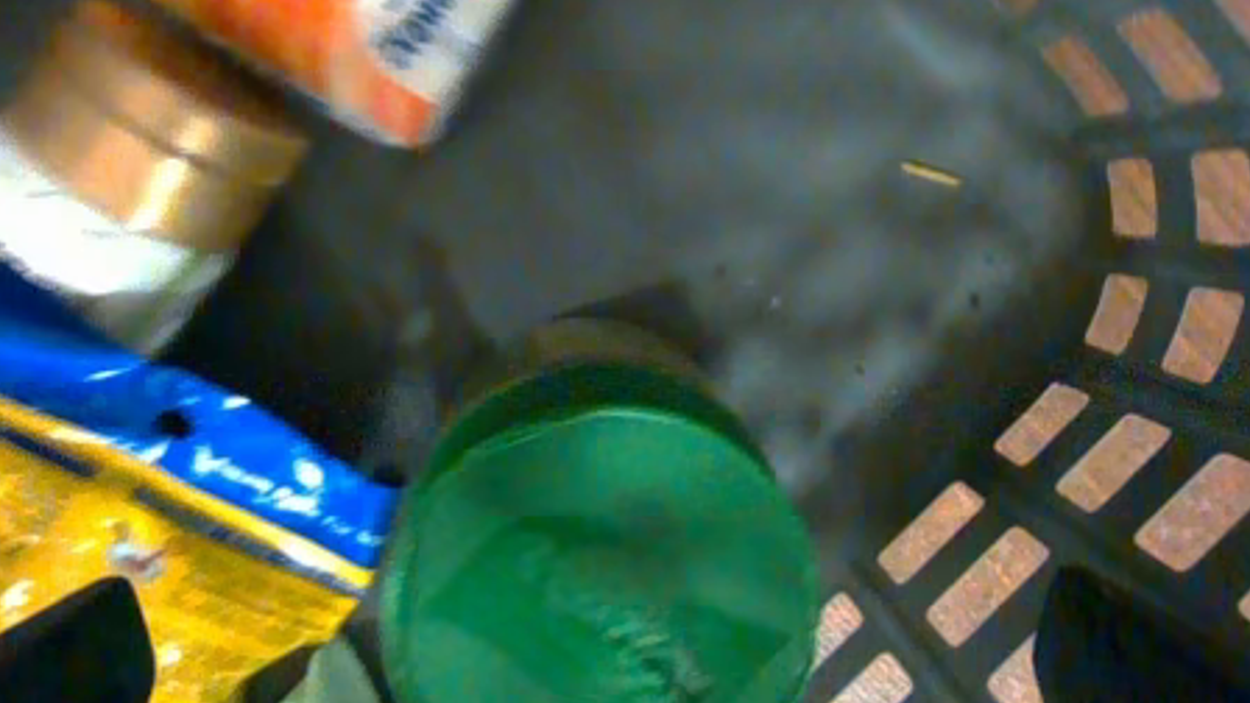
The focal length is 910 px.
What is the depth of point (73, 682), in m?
0.08
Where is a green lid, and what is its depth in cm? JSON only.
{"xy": [601, 595], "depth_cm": 13.4}
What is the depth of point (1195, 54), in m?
0.16
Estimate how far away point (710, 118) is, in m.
0.21
